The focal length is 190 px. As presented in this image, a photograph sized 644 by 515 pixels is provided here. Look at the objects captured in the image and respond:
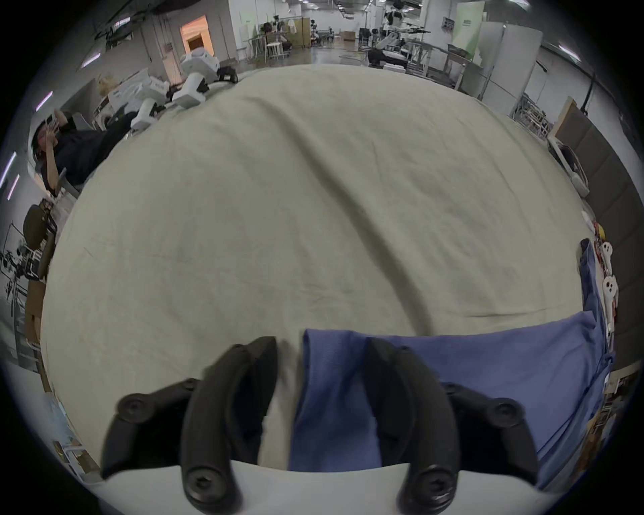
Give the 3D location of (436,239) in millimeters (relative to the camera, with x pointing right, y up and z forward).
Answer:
(90, 15, 132)

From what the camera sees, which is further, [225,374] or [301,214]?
[301,214]

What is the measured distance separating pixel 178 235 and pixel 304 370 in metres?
0.152

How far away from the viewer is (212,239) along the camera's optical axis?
0.446 ft

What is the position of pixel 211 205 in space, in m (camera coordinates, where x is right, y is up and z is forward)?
(-0.100, 0.048, 0.151)

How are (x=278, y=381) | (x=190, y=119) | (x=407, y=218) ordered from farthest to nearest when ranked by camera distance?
(x=190, y=119)
(x=407, y=218)
(x=278, y=381)

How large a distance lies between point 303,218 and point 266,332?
84mm

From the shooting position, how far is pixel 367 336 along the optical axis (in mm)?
107

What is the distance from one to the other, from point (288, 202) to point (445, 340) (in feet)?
0.514

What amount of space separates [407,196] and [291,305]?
130mm

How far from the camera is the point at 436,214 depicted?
14.2 centimetres

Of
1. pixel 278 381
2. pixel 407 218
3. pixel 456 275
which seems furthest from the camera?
pixel 407 218

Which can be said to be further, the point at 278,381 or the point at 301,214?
the point at 301,214

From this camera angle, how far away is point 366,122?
0.208 metres

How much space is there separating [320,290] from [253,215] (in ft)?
0.263

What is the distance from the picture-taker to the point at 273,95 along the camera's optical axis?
0.899 feet

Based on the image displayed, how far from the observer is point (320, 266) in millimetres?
125

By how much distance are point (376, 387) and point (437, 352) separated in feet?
0.181

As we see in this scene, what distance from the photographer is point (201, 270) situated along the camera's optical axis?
0.410ft

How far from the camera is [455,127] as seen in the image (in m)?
0.227

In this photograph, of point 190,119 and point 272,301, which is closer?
point 272,301

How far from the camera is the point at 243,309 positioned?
0.113m

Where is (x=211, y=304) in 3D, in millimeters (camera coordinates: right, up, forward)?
(-76, -32, 115)
